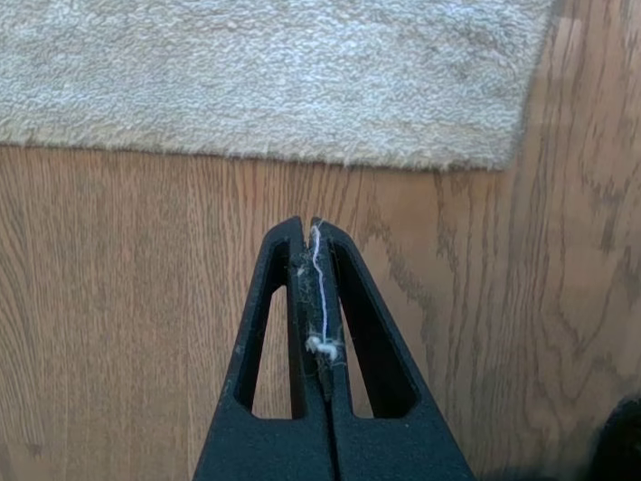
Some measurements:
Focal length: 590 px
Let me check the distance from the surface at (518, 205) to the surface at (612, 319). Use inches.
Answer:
5.3
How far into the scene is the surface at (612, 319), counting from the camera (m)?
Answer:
0.504
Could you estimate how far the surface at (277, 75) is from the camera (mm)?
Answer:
398
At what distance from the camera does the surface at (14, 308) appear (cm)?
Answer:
46.0
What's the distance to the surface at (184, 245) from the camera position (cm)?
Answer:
45.2
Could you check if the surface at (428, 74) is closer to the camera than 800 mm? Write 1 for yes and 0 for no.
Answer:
1
